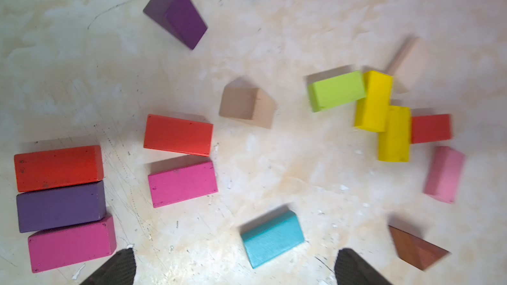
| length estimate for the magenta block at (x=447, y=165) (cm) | 6.2 |
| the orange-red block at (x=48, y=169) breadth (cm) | 2.9 |
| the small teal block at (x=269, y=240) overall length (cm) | 6.0 |
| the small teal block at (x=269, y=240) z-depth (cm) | 21.5 |
